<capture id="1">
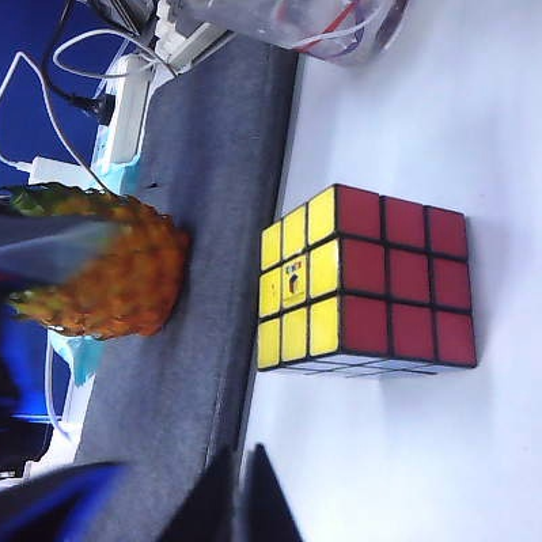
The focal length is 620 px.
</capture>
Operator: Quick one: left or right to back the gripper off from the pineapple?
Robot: Right.
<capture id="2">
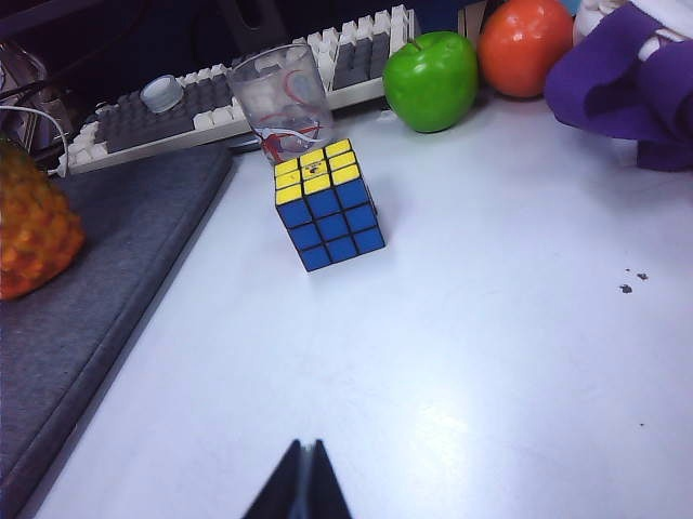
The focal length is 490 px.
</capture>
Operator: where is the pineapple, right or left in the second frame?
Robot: Left.
